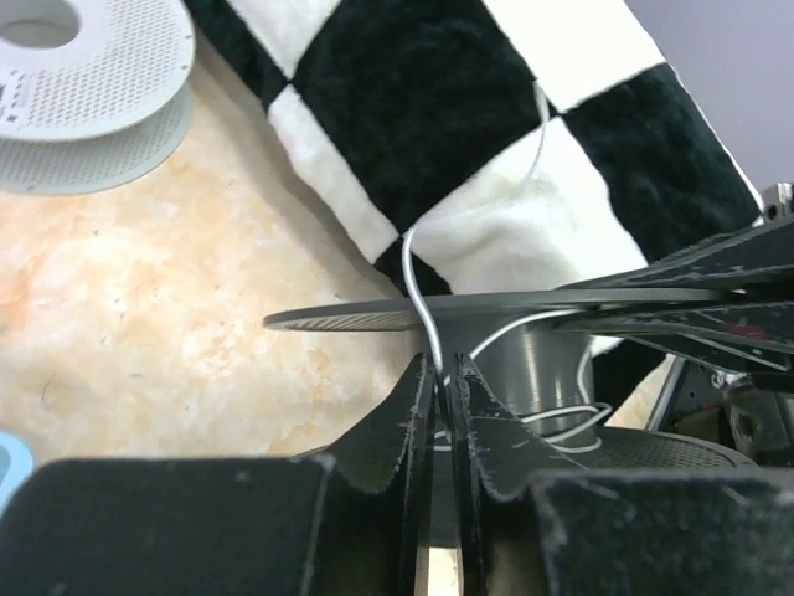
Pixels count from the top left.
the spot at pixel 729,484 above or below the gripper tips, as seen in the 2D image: below
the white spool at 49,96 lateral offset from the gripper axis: 10.0 in to the left
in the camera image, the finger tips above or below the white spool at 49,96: below
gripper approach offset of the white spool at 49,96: 9.4 in
